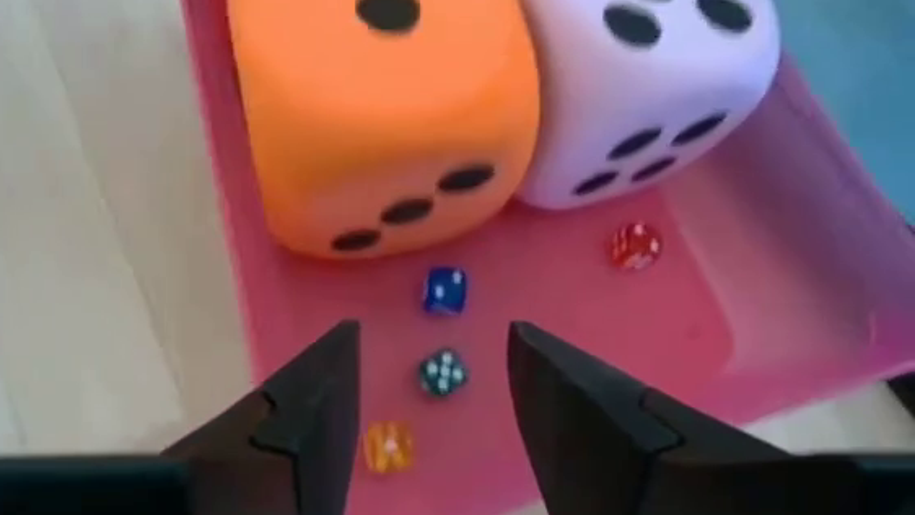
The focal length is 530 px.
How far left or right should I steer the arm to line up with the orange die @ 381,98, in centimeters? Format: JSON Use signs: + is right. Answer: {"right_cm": -1.3}
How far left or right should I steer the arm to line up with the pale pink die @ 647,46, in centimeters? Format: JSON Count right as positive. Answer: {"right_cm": 6.1}
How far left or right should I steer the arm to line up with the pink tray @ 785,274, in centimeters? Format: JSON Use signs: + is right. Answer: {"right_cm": 15.1}
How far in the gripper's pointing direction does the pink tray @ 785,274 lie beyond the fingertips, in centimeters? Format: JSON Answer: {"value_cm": 10.3}
